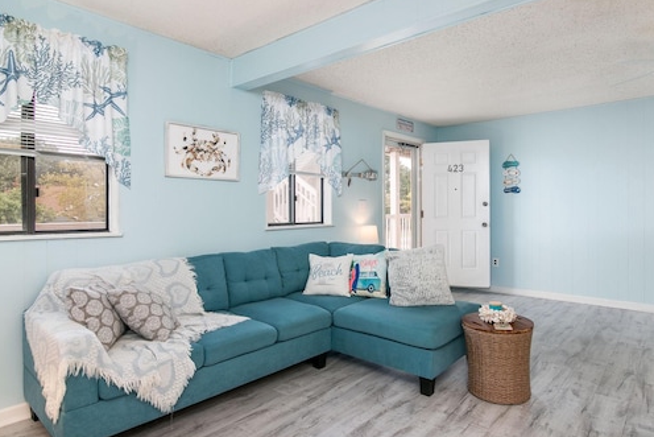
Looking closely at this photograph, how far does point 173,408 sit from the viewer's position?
217cm

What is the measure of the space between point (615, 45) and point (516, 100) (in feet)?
5.31

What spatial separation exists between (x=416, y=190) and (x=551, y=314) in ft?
8.63

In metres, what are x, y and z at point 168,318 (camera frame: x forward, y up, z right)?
(2.42, -0.60, -0.93)

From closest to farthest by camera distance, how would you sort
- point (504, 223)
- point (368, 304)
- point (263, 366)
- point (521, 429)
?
1. point (521, 429)
2. point (263, 366)
3. point (368, 304)
4. point (504, 223)

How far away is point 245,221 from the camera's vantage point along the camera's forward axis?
3654 millimetres

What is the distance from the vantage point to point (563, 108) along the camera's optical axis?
4.84m

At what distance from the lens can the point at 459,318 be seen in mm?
2718

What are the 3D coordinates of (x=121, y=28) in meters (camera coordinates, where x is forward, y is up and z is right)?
(2.90, 1.32, -1.41)

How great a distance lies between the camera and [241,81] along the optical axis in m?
3.41

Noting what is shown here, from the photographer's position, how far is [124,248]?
2.91 meters

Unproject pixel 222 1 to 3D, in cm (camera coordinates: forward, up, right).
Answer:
(254, 135, -64)

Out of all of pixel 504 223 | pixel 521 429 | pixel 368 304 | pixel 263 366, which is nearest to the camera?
pixel 521 429

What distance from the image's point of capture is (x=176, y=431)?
2247mm

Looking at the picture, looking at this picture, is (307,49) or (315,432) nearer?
(315,432)

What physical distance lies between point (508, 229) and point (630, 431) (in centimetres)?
367

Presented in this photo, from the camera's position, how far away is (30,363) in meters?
2.34

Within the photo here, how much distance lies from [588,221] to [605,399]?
3.01 meters

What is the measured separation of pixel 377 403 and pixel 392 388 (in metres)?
0.23

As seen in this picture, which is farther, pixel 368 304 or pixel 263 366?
pixel 368 304

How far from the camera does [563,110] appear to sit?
16.0ft

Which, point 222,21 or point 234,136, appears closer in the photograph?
point 222,21

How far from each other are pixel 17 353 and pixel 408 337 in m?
2.37
